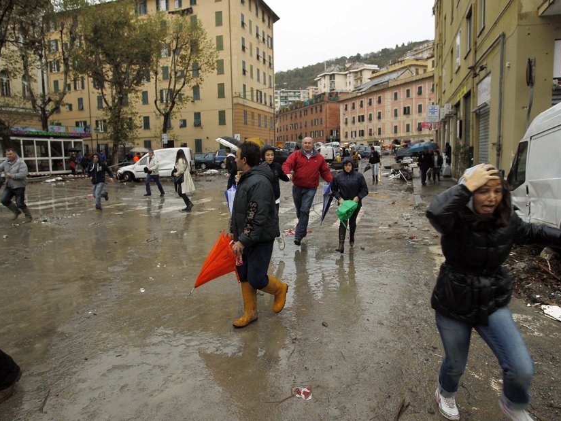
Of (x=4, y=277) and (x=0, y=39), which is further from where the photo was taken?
(x=0, y=39)

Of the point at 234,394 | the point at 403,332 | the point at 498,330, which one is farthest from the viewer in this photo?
the point at 403,332

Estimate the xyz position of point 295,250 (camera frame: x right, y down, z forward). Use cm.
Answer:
(27, 72, 744)

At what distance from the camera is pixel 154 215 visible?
11.7 metres

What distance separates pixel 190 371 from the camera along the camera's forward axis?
11.0 ft

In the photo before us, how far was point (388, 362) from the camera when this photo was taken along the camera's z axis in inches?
134

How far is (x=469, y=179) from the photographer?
229cm

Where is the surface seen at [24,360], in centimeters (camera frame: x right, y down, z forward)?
(-222, 130, 366)

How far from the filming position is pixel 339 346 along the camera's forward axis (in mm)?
3700

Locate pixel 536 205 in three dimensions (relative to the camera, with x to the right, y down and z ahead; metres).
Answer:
(3.75, -0.07, 5.97)

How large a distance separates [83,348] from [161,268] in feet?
8.73

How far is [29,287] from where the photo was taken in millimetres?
5688

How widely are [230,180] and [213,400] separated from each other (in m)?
5.46

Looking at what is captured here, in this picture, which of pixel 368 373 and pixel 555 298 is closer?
pixel 368 373

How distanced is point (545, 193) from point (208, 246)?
5554 millimetres

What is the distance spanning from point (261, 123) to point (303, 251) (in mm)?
47271

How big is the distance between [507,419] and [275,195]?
4.75 metres

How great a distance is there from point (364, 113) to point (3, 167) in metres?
73.7

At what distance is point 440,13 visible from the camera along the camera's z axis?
29.0 metres

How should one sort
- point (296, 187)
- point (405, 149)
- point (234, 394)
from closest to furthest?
point (234, 394) → point (296, 187) → point (405, 149)

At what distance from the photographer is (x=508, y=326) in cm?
232

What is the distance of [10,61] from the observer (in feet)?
92.9

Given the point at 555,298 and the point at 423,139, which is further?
the point at 423,139
